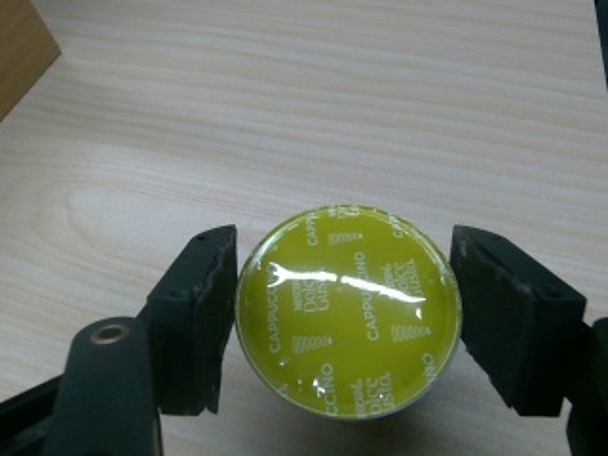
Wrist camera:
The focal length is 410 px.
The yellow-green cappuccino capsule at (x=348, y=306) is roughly 0.044 meters across.
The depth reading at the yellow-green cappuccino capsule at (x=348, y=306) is 0.081 meters.
